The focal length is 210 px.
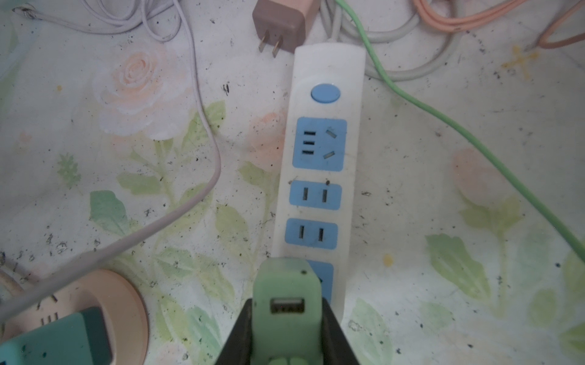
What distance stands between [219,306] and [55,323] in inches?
3.81

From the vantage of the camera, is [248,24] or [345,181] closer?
[345,181]

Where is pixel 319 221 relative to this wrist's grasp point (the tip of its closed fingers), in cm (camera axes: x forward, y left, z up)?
(3.9, -2.2, 3.3)

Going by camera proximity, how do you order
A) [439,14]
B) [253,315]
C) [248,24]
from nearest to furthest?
[253,315], [439,14], [248,24]

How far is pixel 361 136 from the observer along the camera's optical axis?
0.17 metres

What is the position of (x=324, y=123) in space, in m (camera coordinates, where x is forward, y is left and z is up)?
(0.140, -0.026, 0.045)

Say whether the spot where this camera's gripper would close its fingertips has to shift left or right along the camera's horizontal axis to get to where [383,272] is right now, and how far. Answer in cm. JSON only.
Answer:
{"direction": "right", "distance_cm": 7.3}

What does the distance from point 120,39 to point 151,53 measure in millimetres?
40

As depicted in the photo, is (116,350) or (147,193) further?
(147,193)

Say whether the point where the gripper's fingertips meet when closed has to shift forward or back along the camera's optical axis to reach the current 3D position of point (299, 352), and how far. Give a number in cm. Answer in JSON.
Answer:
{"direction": "back", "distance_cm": 2.1}

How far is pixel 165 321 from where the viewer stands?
0.17 m

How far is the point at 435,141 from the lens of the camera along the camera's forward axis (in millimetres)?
157

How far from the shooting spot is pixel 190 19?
19.8 centimetres

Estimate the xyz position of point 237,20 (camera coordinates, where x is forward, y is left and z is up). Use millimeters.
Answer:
(191, 46, 151)

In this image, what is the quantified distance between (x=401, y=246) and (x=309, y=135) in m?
0.10

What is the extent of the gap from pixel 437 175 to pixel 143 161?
9.83 inches

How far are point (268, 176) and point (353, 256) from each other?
0.09m

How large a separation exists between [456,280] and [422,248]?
3.0 cm

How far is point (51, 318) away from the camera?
6.04 inches

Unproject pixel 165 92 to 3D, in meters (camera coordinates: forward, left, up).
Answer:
(0.193, 0.114, 0.089)

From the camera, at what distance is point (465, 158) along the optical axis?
0.503 feet

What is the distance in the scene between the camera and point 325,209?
134mm

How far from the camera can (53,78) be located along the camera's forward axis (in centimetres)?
21.3

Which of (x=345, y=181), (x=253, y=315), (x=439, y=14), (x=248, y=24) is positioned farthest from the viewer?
(x=248, y=24)

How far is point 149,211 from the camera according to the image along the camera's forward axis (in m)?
0.18

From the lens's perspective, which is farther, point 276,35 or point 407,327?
point 276,35

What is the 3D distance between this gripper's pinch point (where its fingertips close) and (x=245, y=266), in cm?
7.9
